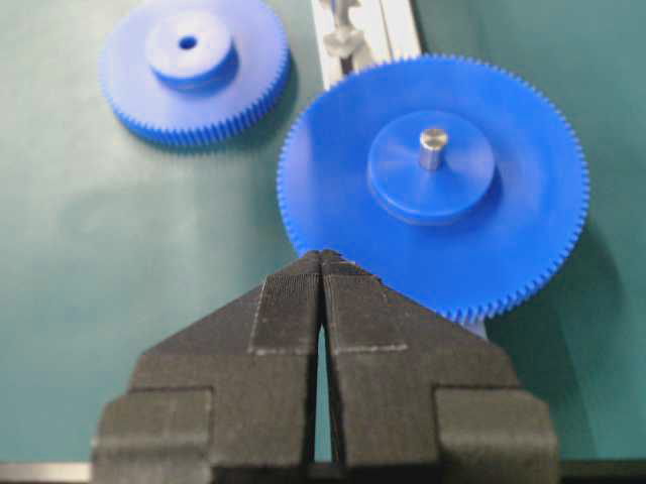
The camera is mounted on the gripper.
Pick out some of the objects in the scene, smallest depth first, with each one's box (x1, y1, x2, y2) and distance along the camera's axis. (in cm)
- blue plastic gear: [278, 55, 589, 326], 30.1 cm
- blue plastic gear: [100, 0, 290, 147], 38.9 cm

